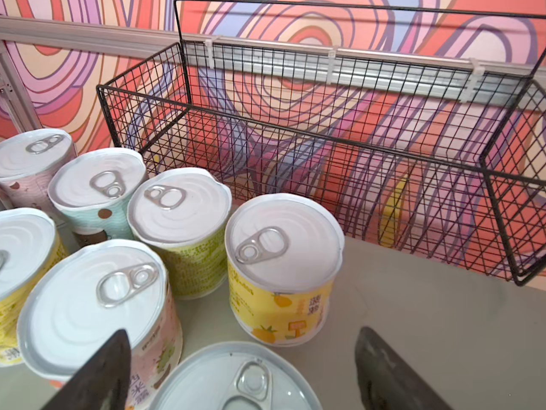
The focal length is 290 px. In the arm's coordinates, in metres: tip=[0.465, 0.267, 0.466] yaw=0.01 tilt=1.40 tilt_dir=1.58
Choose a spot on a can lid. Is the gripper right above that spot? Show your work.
Can lid: pixel (102, 292)
Spot straight below the gripper: (237, 396)
Offset right in the picture ≈ -0.074 m
Offset up in the picture ≈ 0.048 m
Picture right, in the arm's axes = (cos(yaw), sin(yaw)) = (cos(0.01), sin(0.01)) = (1.000, 0.010)
Picture up, in the arm's axes = (-sin(yaw), cos(yaw)) = (-0.010, 1.000)
Move = offset right × picture right + offset up × picture up = -0.074 × (1.000, 0.010) + 0.048 × (-0.010, 1.000) = (-0.074, 0.047) m
New position = tip + move = (0.465, 0.267) + (-0.074, 0.047) = (0.391, 0.314) m
Distance to move = √((-0.074)² + 0.047²) = 0.088 m
Lined up (within 0.02 m)? 0.088 ≥ 0.02, so no
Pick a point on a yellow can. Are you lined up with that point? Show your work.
Yellow can: pixel (284, 233)
Spot straight below the gripper: (237, 396)
Offset right in the picture ≈ 0.032 m
Offset up in the picture ≈ 0.084 m
Picture right, in the arm's axes = (cos(yaw), sin(yaw)) = (cos(0.01), sin(0.01)) = (1.000, 0.010)
Picture up, in the arm's axes = (-sin(yaw), cos(yaw)) = (-0.010, 1.000)
Move = offset right × picture right + offset up × picture up = 0.032 × (1.000, 0.010) + 0.084 × (-0.010, 1.000) = (0.031, 0.084) m
New position = tip + move = (0.465, 0.267) + (0.031, 0.084) = (0.496, 0.351) m
Distance to move = √(0.031² + 0.084²) = 0.090 m
Lined up (within 0.02 m)? 0.090 ≥ 0.02, so no
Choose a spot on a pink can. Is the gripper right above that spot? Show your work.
Pink can: pixel (20, 164)
Spot straight below the gripper: (237, 396)
Offset right in the picture ≈ -0.187 m
Offset up in the picture ≈ 0.166 m
Picture right, in the arm's axes = (cos(yaw), sin(yaw)) = (cos(0.01), sin(0.01)) = (1.000, 0.010)
Picture up, in the arm's axes = (-sin(yaw), cos(yaw)) = (-0.010, 1.000)
Move = offset right × picture right + offset up × picture up = -0.187 × (1.000, 0.010) + 0.166 × (-0.010, 1.000) = (-0.189, 0.164) m
New position = tip + move = (0.465, 0.267) + (-0.189, 0.164) = (0.276, 0.431) m
Distance to move = √((-0.189)² + 0.164²) = 0.250 m
Lined up (within 0.02 m)? 0.250 ≥ 0.02, so no
